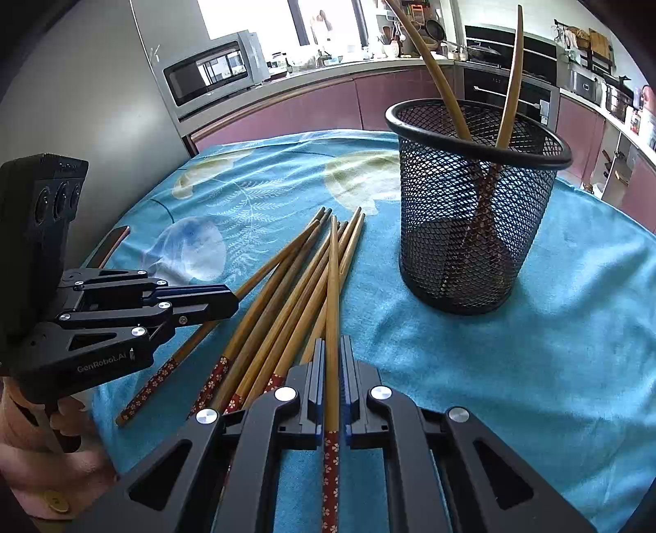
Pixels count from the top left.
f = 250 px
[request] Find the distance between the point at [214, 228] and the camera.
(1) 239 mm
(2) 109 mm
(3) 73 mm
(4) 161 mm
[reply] (1) 239 mm
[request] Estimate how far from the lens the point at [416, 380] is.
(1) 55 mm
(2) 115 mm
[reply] (2) 115 mm
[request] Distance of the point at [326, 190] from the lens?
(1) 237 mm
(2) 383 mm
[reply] (1) 237 mm
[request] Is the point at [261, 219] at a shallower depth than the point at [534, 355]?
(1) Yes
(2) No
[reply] (2) No
